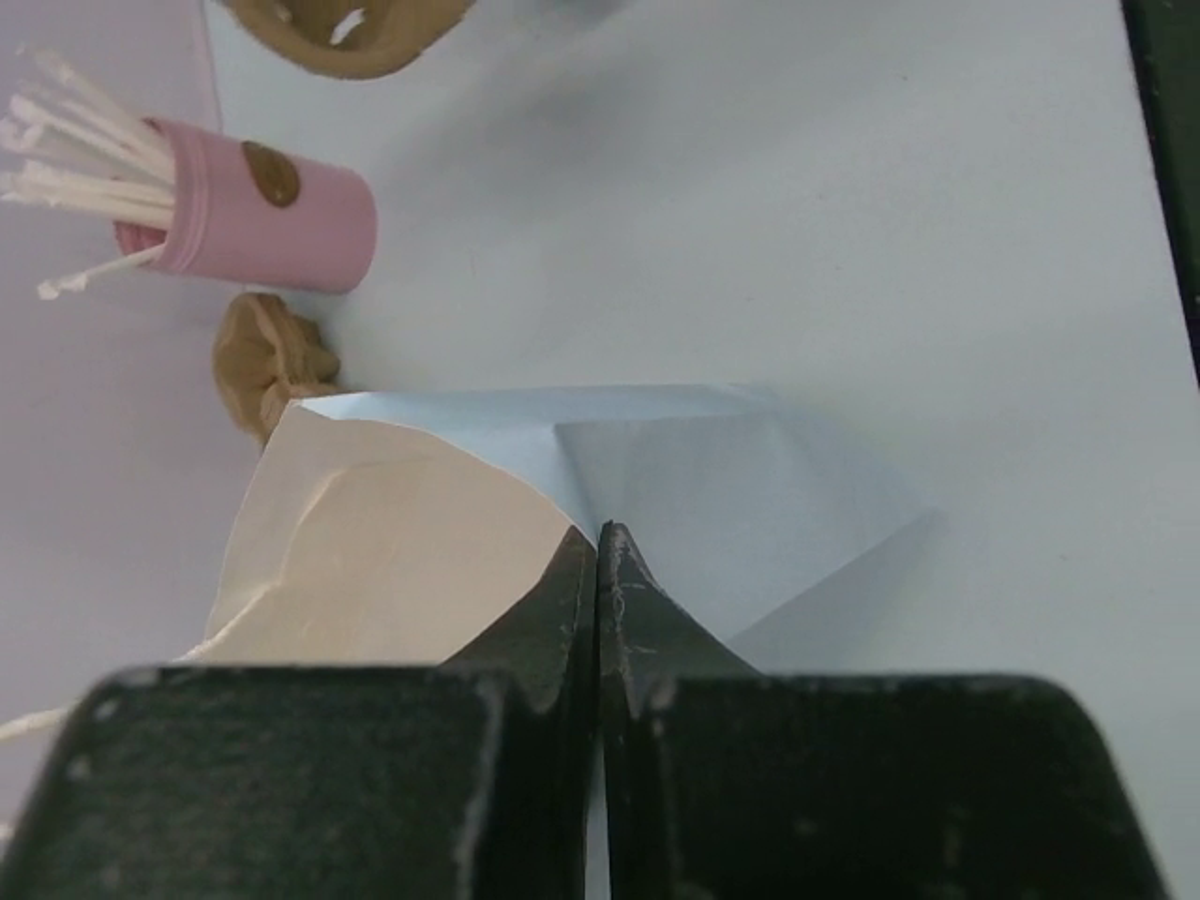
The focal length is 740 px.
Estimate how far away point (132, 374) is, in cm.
65.3
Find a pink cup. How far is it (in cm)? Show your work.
Location: (282, 224)
Opposite edges: (233, 279), (269, 151)
Span in pixels = sqrt((269 - 233)^2 + (279 - 151)^2) = 133 px
Physical span: about 9.7 cm
Depth = focal length * physical span / span in pixels = 740 * 9.7 / 133 = 54.0 cm
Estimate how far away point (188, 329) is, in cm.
70.1
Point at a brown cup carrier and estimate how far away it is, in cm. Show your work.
Location: (248, 357)
Opposite edges: (220, 390), (315, 326)
Span in pixels = sqrt((315 - 220)^2 + (390 - 326)^2) = 115 px
Physical span: about 10.1 cm
Depth = focal length * physical span / span in pixels = 740 * 10.1 / 115 = 65.0 cm
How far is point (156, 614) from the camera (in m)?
0.637
